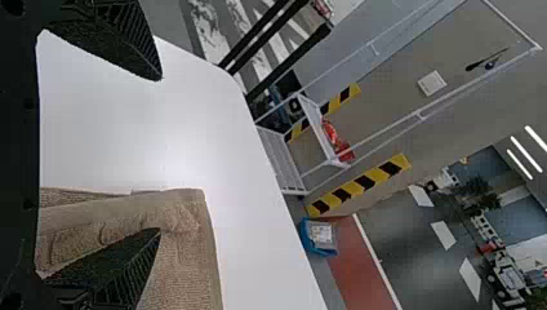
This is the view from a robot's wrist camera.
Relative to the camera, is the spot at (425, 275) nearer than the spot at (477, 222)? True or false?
true
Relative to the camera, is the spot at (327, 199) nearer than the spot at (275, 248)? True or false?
false
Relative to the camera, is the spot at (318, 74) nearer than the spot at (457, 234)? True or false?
true
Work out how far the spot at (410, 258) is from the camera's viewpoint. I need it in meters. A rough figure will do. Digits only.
3.5
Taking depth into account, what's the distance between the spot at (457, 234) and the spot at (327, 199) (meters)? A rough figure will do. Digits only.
7.2
